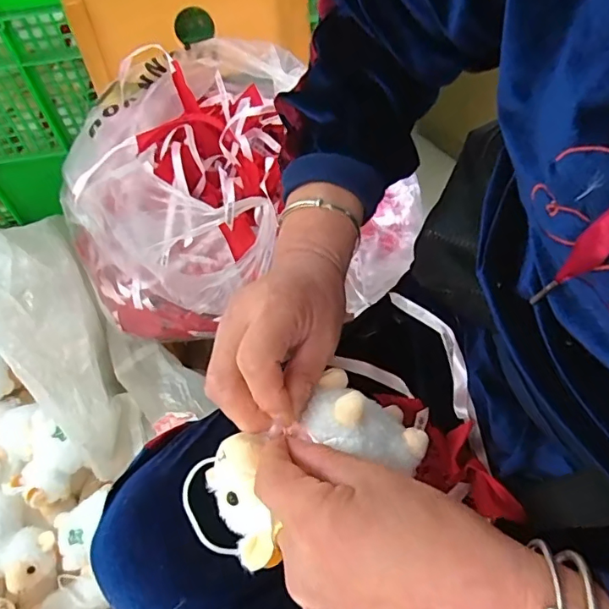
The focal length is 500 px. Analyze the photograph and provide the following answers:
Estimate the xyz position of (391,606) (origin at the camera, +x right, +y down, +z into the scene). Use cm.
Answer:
(3.5, 12.1, 20.0)

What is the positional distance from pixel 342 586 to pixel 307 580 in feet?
0.05

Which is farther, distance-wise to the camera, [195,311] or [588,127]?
[195,311]

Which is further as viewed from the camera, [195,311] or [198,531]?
[195,311]

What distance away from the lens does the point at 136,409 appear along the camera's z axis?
603mm

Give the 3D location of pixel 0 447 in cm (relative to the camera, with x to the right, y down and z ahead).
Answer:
(-37.7, 17.8, 61.6)

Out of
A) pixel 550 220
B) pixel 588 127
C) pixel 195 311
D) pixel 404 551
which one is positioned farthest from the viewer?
pixel 195 311

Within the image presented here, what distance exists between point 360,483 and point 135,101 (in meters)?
0.56

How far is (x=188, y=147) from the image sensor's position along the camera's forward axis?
1.932 feet

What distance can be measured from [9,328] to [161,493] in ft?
0.96

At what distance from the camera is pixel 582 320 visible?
0.895 feet

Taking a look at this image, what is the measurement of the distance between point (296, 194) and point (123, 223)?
0.30 meters

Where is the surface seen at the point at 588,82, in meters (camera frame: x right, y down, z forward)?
(0.125, -0.098, 0.224)

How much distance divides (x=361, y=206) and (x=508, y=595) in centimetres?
25.6

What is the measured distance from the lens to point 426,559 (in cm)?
20.1

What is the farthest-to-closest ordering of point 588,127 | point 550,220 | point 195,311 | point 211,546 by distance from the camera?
point 195,311
point 211,546
point 550,220
point 588,127

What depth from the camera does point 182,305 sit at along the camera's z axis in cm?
60.2

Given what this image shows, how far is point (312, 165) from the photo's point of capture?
35.9 cm

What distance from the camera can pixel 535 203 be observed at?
0.28m

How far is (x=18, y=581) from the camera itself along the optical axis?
0.52 meters

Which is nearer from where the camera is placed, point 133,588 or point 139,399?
point 133,588

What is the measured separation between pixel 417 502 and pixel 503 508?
12.7 cm

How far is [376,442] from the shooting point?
0.952ft
